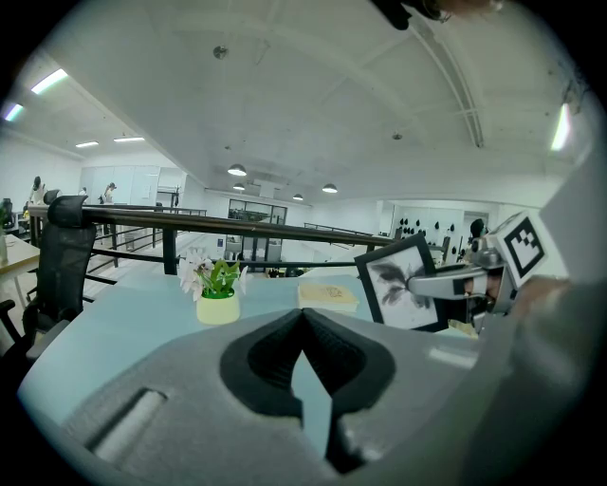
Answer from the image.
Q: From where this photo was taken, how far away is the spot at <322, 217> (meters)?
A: Approximately 6.21 metres.
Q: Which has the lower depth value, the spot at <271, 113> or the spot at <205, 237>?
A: The spot at <271, 113>.
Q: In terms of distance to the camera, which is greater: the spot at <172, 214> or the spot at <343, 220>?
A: The spot at <343, 220>.
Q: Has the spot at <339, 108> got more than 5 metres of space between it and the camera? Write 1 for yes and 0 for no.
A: 0
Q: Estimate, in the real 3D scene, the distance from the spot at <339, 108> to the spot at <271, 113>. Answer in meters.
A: Approximately 1.36 metres.
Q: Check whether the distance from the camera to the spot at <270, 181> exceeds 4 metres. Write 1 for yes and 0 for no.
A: 1
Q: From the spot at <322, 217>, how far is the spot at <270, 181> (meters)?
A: Approximately 2.71 metres.
